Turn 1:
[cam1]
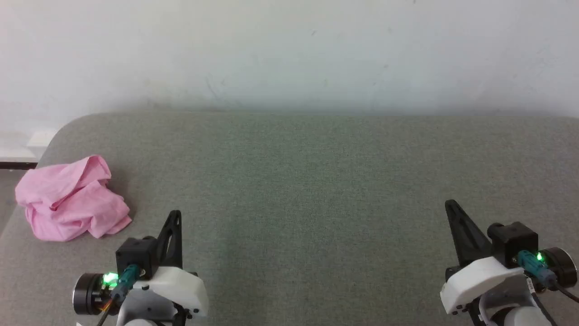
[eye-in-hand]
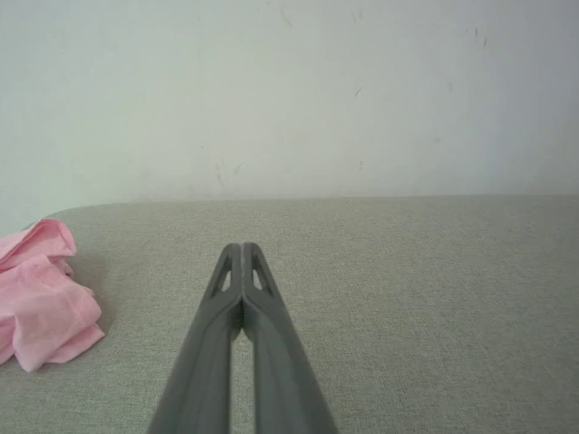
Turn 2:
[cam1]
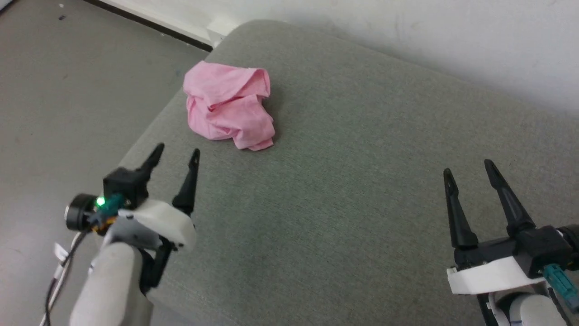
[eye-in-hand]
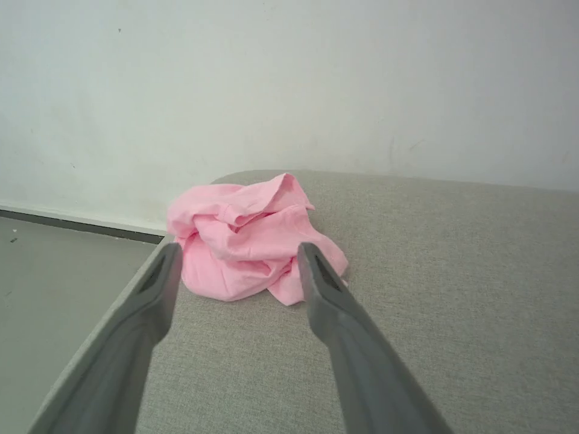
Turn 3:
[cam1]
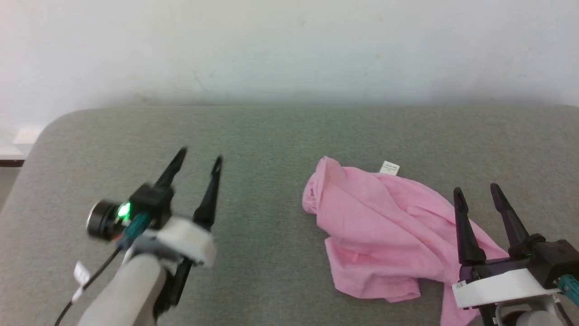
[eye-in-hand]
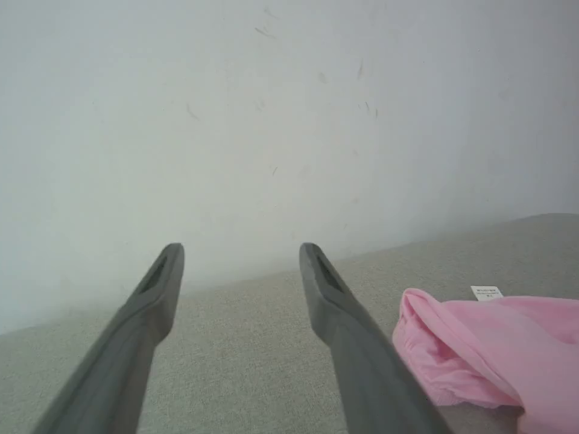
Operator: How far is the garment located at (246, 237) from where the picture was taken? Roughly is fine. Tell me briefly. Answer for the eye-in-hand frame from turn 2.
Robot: Estimated at 25 cm.
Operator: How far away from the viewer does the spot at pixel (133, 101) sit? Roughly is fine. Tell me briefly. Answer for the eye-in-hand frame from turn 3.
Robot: About 39 cm.
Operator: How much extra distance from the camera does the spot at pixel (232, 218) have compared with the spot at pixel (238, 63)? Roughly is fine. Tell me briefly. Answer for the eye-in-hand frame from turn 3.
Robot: Around 10 cm, I think.
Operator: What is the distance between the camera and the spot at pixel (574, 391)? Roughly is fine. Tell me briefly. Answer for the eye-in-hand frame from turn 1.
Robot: Close to 22 cm.
